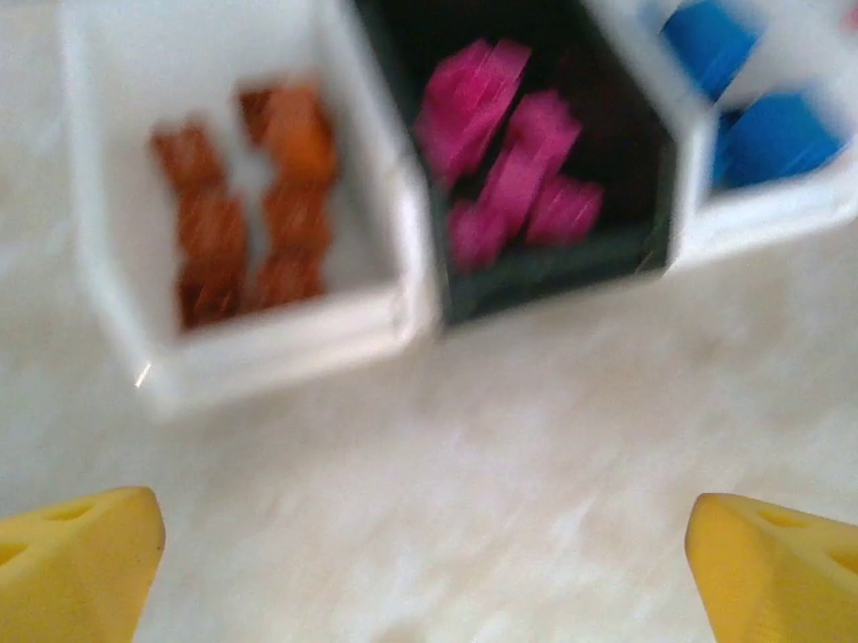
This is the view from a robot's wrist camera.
Which side of the frame should the arm head for if it wants to avoid the white bin @ (148, 60): left or right?
Right
If this photo were cut into a left photo and a right photo, which one, right or left, would the white bin @ (148, 60) mostly be missing from?
Right
